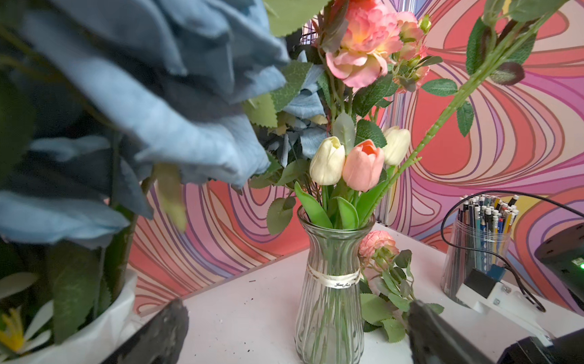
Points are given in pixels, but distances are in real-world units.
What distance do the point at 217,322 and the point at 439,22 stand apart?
0.837 m

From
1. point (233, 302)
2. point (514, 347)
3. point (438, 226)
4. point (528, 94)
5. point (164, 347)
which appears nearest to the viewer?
point (164, 347)

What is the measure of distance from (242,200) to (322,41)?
1.280ft

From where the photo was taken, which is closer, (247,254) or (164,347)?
(164,347)

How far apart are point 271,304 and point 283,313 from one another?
3.2cm

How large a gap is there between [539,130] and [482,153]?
0.342 feet

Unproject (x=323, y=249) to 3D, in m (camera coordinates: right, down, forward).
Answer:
(0.038, 0.077, 0.271)

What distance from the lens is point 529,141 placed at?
1.591 ft

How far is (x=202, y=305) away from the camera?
42.9 cm

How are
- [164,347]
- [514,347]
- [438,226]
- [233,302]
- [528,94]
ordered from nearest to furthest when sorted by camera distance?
[164,347] < [514,347] < [233,302] < [528,94] < [438,226]

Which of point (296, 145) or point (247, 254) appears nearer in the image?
point (296, 145)

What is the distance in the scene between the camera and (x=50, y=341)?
0.318ft

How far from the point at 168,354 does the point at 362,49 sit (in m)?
0.206

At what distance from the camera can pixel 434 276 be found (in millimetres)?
502

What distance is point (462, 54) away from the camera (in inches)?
22.27

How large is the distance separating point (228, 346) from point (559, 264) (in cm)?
41.9

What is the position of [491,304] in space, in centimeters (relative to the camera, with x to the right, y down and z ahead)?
(24.5, 14.1, 27.3)

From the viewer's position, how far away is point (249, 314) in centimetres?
40.6

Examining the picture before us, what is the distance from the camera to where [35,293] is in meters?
0.102

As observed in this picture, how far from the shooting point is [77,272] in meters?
0.092

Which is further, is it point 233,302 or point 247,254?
point 247,254

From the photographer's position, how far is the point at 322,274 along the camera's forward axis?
28.1 cm

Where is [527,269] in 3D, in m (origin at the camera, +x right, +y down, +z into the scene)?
(0.550, 0.193, 0.522)
